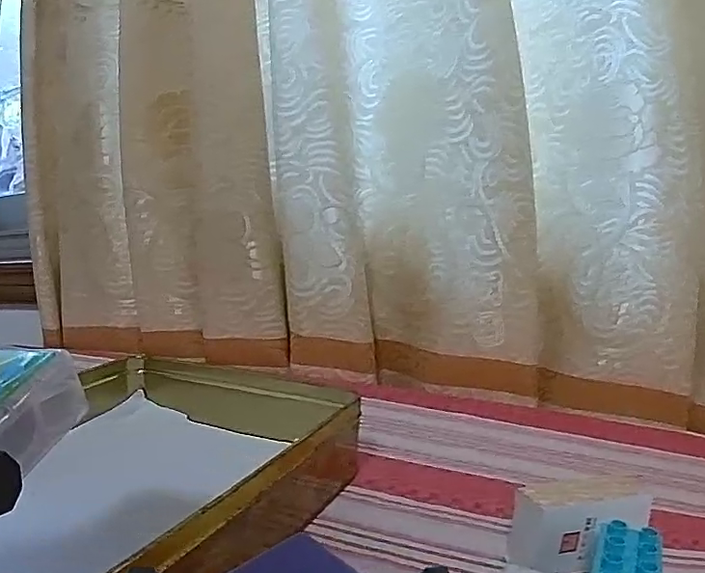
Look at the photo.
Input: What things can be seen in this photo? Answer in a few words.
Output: Curtains, striped cloth, gold tray with white lining, clear plastic container, small white box, blue studded block, purple object, part of a window
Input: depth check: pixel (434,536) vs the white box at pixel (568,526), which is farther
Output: Pixel (434,536).
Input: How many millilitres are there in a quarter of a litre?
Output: There are 250 millilitres in a quarter of a litre.
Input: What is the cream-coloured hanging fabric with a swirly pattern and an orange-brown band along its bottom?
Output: A curtain
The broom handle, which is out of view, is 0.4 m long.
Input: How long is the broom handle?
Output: The broom handle is 0.4 m long.
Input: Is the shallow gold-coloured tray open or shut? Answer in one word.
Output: Open
